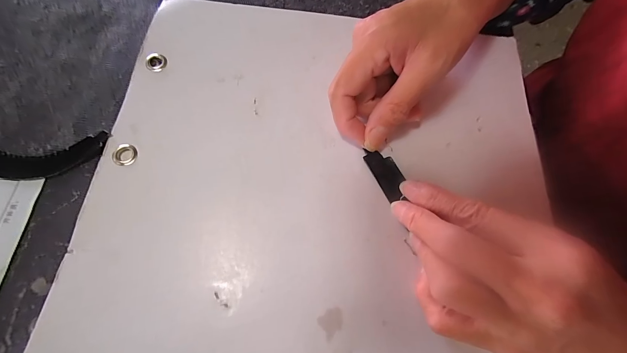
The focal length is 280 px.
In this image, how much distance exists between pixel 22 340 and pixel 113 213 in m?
0.080

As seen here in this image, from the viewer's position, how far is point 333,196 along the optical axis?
192mm

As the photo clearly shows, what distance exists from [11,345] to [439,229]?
0.800 feet

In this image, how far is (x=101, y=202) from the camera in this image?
0.182 m

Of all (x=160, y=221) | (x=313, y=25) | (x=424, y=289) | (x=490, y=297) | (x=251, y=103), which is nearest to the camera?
(x=490, y=297)

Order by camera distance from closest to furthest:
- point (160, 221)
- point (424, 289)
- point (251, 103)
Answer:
point (424, 289)
point (160, 221)
point (251, 103)

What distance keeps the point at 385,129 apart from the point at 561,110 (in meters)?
0.199

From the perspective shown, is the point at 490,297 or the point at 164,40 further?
the point at 164,40

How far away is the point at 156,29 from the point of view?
0.228m

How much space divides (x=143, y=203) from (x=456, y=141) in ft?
0.746

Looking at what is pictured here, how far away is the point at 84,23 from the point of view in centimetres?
23.3

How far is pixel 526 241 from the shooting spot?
13.2 centimetres

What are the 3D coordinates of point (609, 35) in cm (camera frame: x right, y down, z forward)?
(22.7, -10.8, 21.2)

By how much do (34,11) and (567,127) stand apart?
1.546ft

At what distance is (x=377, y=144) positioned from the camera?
0.191 meters

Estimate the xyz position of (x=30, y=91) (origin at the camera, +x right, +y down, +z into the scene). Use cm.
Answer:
(-21.6, -6.5, 21.1)

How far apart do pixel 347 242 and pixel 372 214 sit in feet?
0.083

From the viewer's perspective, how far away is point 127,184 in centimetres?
18.7

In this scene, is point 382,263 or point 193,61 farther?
point 193,61

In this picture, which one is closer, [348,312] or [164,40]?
[348,312]

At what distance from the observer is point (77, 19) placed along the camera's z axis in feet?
0.771

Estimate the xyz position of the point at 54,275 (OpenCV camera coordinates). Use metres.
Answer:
(-0.157, 0.060, 0.168)

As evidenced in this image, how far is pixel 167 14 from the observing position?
235 mm
